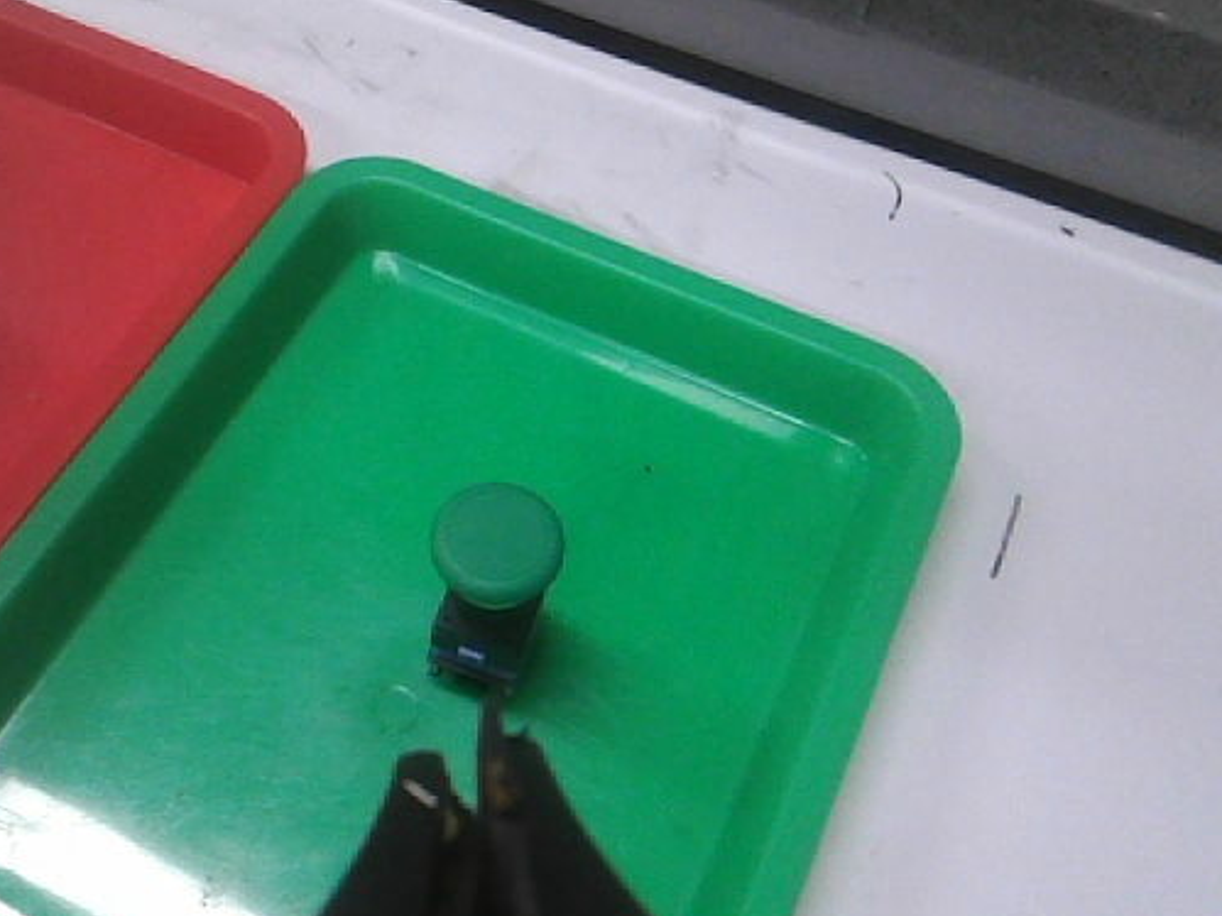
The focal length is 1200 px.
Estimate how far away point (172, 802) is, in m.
0.366
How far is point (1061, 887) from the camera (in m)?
0.365
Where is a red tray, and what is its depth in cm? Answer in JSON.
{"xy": [52, 184], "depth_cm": 49.4}
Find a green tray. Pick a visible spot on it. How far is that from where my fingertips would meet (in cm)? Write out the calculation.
Where the fingertips would meet: at (481, 843), depth ≈ 11.7 cm
Green tray: at (106, 797), depth ≈ 36.6 cm
Ahead = object depth - fingertip depth = 36.6 - 11.7 = 24.9 cm
Right of the fingertips ≈ -10.7 cm
Down from the fingertips ≈ 5.4 cm
Straight-line distance = √(ahead² + right² + down²) = √(24.9² + (-10.7)² + 5.4²) = 27.6 cm
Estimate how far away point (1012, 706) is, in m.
0.394
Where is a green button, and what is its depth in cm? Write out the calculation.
Position in the image: (498, 542)
Edge pixels: (432, 546), (564, 546)
Span in the image = 564 - 432 = 132 px
Physical span ≈ 3.7 cm
Depth = focal length × physical span / span in the image = 1200 × 3.7 / 132 = 33.6 cm
